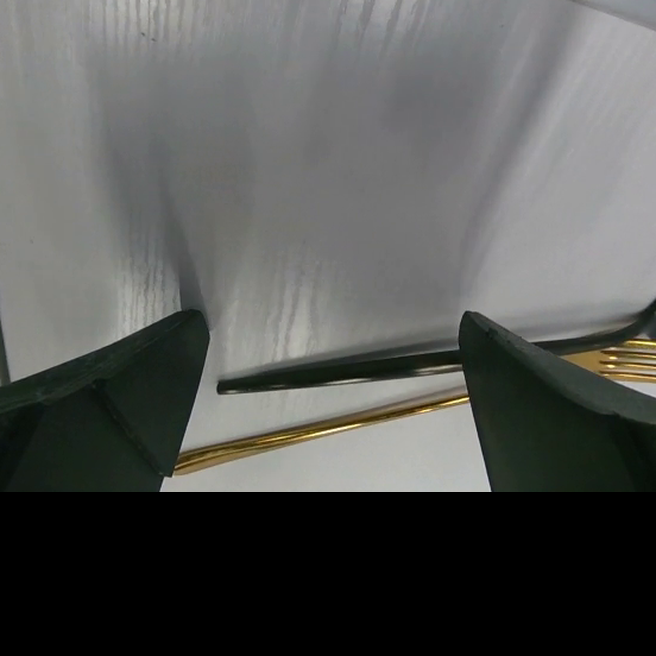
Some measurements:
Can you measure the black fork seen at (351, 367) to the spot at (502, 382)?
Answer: 7.2 cm
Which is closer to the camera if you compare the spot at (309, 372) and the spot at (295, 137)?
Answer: the spot at (295, 137)
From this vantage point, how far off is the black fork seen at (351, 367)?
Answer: 16.6 cm
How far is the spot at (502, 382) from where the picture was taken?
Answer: 10.2 cm
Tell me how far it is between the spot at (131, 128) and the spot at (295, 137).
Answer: 4.1 cm
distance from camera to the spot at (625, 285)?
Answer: 15.8 cm
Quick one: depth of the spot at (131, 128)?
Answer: 11.8 cm
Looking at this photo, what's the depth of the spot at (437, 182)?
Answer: 13.1 cm
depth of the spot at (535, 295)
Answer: 15.6 cm
